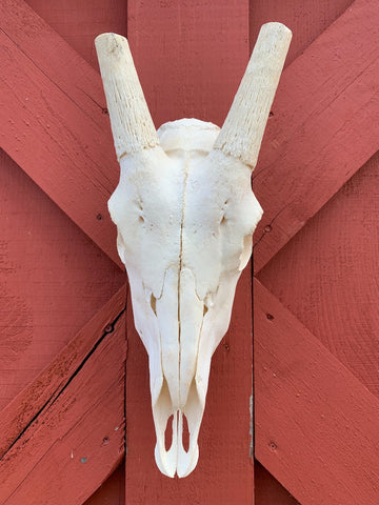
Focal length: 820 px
Query: will need to grip the ridged horn seen at (255, 96), how wide is it
[inches]
Result: ~1.5 inches
Query: Give the true size of the animal skull seen at (184, 228) along its longest axis. [inches]
Result: ~19.7 inches
Query: teleop here, will the animal skull seen at (184, 228) fit between the pads at 3 inches open? Reply YES or NO.
Result: NO
